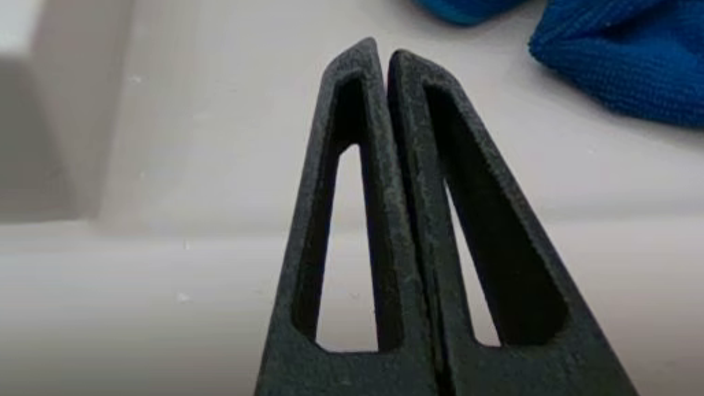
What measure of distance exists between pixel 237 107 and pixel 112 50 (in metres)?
0.041

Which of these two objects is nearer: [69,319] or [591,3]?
[69,319]

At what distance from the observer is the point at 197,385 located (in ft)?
0.669

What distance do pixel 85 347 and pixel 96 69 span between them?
0.251 ft

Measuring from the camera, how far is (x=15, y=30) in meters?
0.188

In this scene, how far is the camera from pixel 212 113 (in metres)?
0.250

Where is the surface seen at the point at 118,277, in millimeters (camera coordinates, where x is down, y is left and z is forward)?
(18, 54, 206)

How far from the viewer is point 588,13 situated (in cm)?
24.7

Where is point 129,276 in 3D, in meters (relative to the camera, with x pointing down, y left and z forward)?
(0.018, 0.052, 0.206)

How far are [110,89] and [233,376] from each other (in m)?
0.093

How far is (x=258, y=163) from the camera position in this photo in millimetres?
237

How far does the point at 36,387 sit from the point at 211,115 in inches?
3.42

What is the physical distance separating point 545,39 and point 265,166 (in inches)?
3.46

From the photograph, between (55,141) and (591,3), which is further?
(591,3)

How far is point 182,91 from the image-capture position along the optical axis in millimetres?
257

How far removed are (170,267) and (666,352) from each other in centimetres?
11.7

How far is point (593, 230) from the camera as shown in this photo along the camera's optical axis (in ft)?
0.711

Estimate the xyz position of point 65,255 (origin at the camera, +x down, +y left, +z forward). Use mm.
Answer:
(13, 68, 209)

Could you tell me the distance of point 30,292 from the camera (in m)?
0.204

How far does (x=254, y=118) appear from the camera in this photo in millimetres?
248
